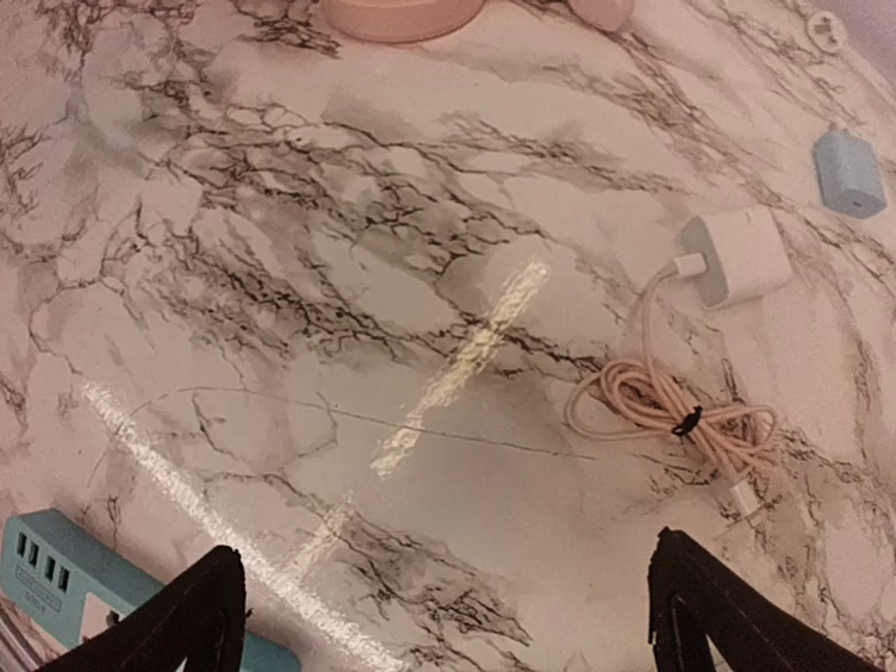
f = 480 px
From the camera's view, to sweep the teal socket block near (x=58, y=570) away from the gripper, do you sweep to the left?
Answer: yes
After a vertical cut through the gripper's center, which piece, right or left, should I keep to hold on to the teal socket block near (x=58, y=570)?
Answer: left
